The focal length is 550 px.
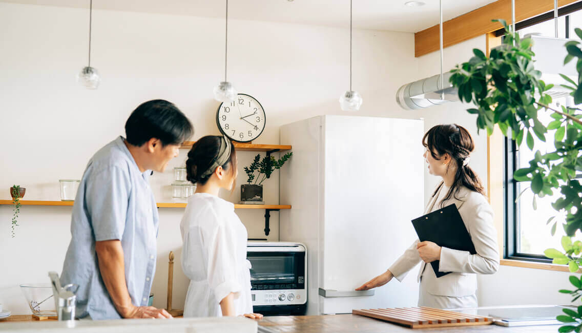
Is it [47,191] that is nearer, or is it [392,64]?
[47,191]

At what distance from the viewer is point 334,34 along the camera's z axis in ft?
13.1

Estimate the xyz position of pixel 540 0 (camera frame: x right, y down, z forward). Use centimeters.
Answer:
(142, -94, 314)

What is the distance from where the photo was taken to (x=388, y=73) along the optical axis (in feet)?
13.4

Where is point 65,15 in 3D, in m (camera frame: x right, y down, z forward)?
(-1.42, -0.96, 3.50)

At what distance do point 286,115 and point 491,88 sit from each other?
113 inches

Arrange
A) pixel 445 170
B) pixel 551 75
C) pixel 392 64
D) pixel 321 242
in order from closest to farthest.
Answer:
pixel 551 75 < pixel 445 170 < pixel 321 242 < pixel 392 64

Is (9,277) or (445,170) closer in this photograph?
(445,170)

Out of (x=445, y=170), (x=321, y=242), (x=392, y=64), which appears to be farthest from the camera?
(x=392, y=64)

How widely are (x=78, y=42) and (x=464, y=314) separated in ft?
9.27

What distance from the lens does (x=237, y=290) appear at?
73.7 inches

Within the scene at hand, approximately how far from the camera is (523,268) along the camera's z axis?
10.4ft

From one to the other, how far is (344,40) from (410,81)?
584 mm

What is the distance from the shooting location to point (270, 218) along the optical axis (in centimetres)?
378

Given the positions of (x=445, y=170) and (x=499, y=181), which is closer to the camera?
(x=445, y=170)

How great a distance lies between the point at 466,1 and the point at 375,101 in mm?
954

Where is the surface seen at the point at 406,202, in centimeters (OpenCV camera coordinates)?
(70, 22, 335)

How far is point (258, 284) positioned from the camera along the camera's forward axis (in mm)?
3225

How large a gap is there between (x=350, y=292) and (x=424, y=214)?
808 mm

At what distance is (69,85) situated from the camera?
349 cm

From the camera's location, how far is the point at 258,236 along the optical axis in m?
3.76

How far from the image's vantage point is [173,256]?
3.51 m

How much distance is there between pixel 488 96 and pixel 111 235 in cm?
104
